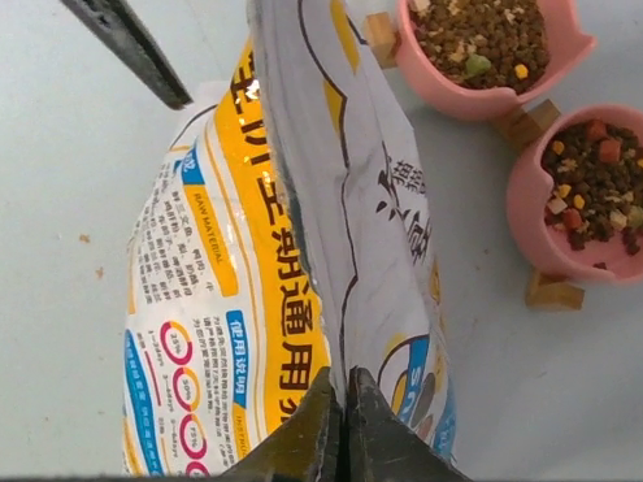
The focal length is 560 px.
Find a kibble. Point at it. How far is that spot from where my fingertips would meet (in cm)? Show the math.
Where the fingertips would meet: at (345, 378), depth ≈ 14.9 cm
Kibble: at (592, 156), depth ≈ 40.4 cm
Ahead = object depth − fingertip depth = 40.4 − 14.9 = 25.5 cm
Right of the fingertips ≈ 17.9 cm
Down from the fingertips ≈ -13.2 cm
Distance = √(ahead² + right² + down²) = √(25.5² + 17.9² + (-13.2)²) = 33.8 cm
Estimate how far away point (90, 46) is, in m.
0.370
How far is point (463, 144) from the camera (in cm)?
42.4
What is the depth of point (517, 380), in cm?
42.9
